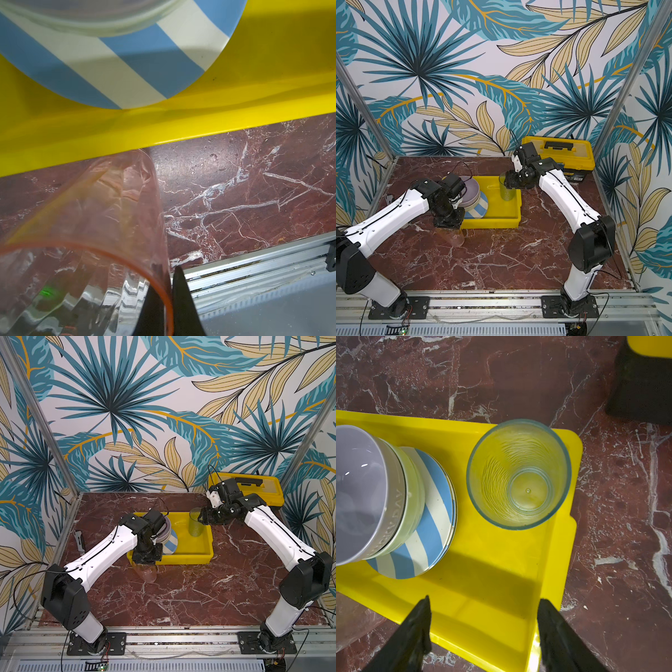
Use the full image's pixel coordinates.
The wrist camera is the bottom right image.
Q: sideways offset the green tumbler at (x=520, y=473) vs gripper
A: right 0.060 m
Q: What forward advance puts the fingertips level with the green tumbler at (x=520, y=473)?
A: around 0.209 m
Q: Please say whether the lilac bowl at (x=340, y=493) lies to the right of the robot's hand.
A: no
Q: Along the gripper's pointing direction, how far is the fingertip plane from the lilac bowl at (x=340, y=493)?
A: around 0.190 m
